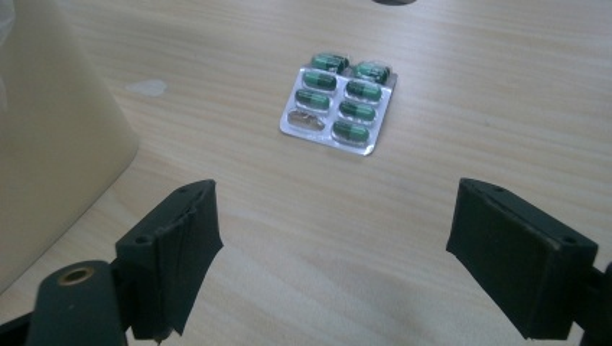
* **pixel <436, 130> depth (cm):** 18.7
* **pixel <139, 33> depth (from camera) (cm):** 25.9
* **deeper object, pixel <147, 241> vs pixel <39, 84>:** pixel <39, 84>
* **camera-to-pixel <173, 163> distance (cm):** 17.8
